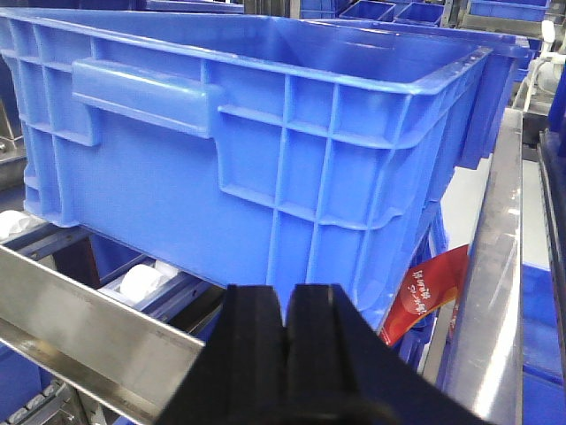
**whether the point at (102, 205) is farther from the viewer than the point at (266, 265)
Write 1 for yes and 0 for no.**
1

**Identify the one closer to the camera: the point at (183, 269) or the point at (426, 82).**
The point at (426, 82).

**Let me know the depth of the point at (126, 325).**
251 mm.

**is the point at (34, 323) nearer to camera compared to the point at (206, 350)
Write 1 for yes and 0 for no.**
0

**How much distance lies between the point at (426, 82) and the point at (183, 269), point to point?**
201 mm.

